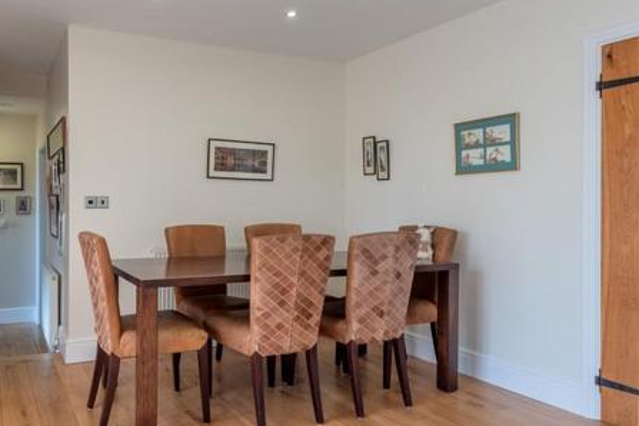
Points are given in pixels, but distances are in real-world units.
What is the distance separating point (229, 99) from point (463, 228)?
6.73 feet

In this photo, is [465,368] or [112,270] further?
[465,368]

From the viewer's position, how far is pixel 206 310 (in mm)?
3182

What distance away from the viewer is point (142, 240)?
3.97 m

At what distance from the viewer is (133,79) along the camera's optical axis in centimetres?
389

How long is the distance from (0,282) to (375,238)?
15.2 feet

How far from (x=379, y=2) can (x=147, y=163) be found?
2004 millimetres

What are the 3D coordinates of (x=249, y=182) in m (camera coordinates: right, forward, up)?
(-0.65, 4.53, 0.27)

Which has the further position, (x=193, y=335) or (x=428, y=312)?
(x=428, y=312)

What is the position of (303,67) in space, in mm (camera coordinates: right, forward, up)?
(-207, 4811, 1300)

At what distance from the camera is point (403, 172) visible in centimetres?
445

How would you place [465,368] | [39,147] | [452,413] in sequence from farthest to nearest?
[39,147] > [465,368] > [452,413]

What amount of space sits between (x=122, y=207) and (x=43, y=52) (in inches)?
61.3

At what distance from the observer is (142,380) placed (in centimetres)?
244

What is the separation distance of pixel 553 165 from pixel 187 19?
8.20 feet

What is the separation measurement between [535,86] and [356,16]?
1207 millimetres

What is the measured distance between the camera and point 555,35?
11.4ft

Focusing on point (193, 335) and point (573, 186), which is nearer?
point (193, 335)

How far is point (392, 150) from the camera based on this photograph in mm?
4549

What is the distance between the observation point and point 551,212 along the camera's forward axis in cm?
351

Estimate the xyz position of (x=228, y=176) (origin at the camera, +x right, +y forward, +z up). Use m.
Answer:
(-0.81, 4.39, 0.31)

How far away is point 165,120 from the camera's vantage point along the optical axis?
4.06 metres

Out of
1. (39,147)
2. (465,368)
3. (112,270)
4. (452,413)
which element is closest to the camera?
(112,270)
